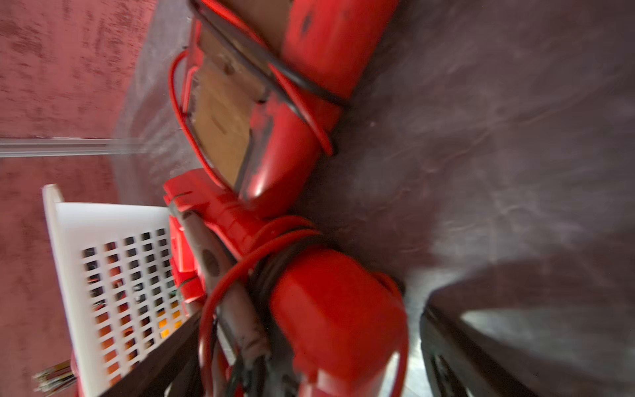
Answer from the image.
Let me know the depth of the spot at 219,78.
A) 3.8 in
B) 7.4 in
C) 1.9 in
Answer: A
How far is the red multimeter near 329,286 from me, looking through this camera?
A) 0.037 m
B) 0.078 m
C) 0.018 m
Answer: B
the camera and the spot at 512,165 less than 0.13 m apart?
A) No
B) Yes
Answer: B
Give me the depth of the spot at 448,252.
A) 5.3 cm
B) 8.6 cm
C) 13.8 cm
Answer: B
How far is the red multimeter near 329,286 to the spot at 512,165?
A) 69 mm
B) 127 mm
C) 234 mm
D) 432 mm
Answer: A
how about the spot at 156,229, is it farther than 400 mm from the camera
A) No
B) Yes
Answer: A
